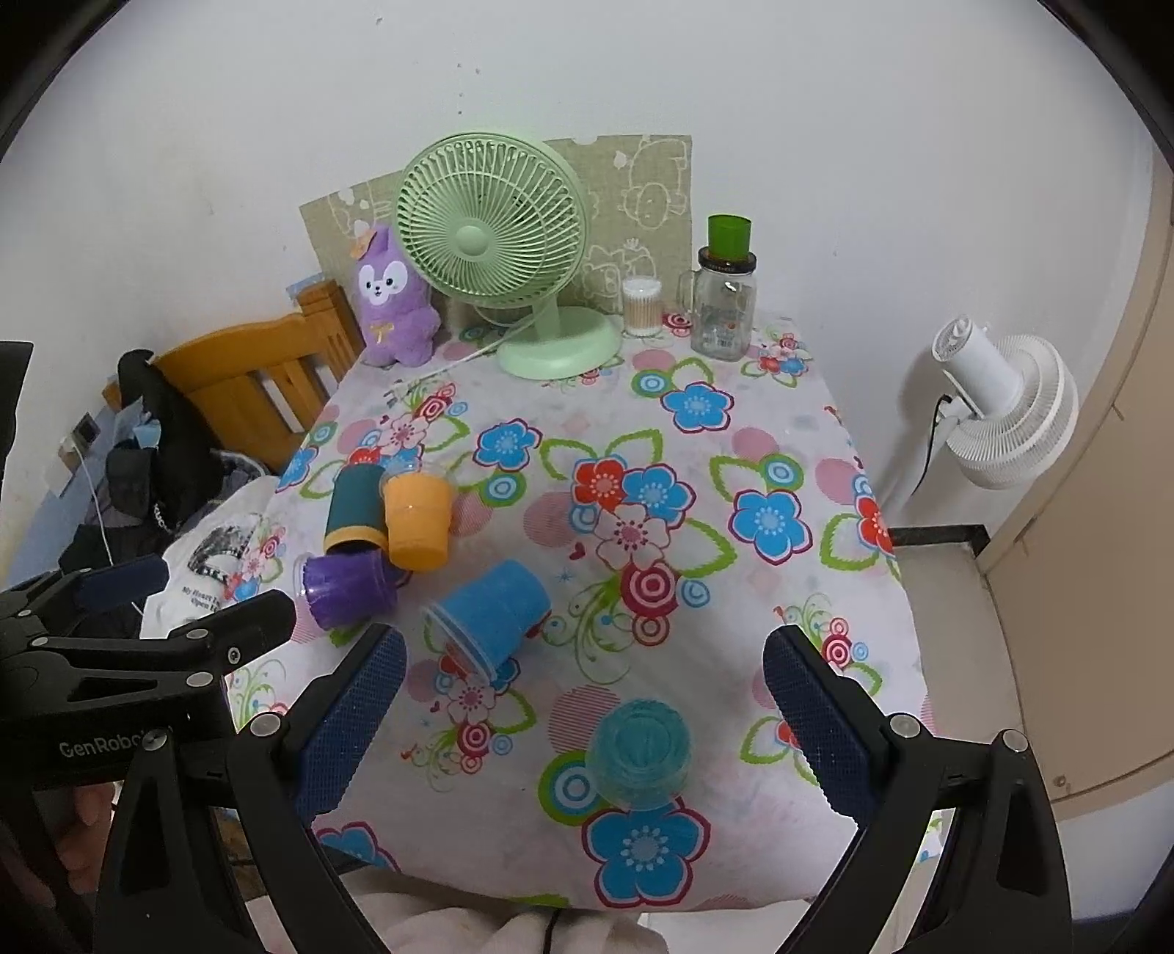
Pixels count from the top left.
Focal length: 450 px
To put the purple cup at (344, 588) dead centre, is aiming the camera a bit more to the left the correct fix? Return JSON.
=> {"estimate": "yes"}
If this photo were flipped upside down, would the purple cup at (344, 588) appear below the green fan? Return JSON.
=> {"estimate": "no"}
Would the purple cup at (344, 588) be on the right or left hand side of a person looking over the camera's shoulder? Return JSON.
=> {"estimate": "left"}
